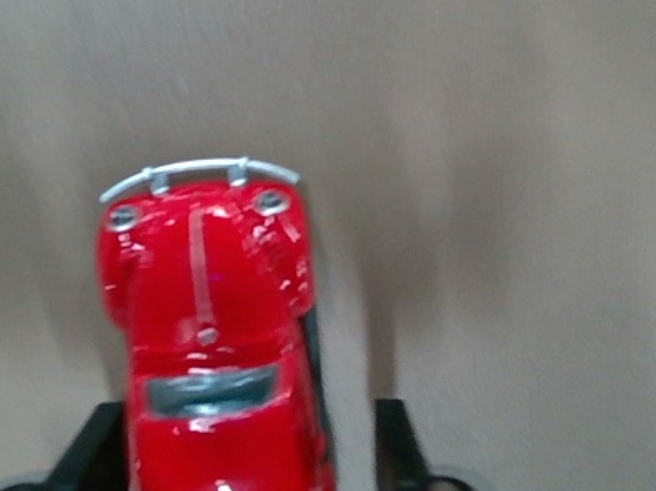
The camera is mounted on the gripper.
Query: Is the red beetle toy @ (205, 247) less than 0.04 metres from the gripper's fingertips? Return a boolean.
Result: false
